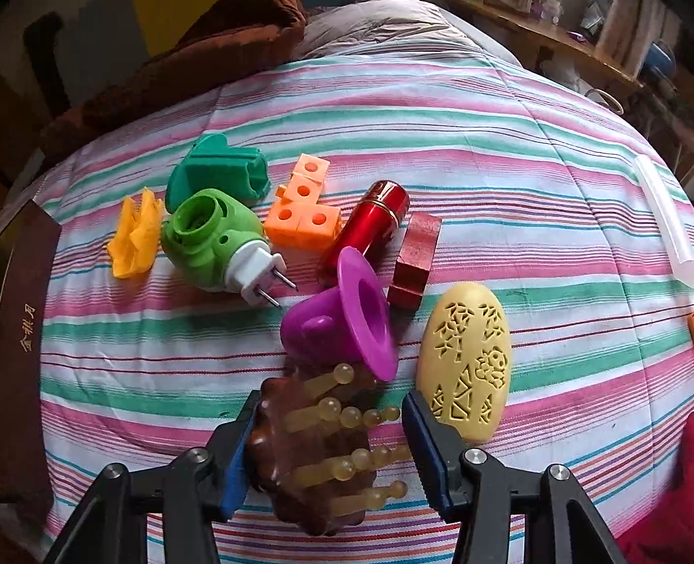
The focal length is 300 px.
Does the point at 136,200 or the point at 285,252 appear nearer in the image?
the point at 285,252

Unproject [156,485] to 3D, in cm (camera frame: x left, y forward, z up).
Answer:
(5.2, 5.5, -5.4)

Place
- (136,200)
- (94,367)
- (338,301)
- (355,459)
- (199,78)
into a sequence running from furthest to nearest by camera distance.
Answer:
1. (199,78)
2. (136,200)
3. (94,367)
4. (338,301)
5. (355,459)

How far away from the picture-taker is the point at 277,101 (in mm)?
252

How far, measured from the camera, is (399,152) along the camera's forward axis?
0.206 m

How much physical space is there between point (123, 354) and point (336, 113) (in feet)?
0.808

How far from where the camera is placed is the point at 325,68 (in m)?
0.282

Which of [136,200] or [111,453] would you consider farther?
[136,200]

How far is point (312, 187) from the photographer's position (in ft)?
0.561

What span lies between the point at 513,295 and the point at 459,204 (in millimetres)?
68

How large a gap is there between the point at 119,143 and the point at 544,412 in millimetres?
474

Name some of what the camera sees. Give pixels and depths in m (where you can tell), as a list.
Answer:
- white tube (667,225)
- purple funnel (342,328): 0.108 m
- striped bedspread (484,137): 0.214 m

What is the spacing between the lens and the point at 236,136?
230 millimetres

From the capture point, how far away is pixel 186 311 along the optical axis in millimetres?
156

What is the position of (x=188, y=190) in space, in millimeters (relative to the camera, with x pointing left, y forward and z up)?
(106, 178, 65)

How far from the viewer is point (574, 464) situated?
10.2cm

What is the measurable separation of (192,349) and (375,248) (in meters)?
0.112

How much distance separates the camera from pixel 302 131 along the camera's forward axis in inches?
8.83
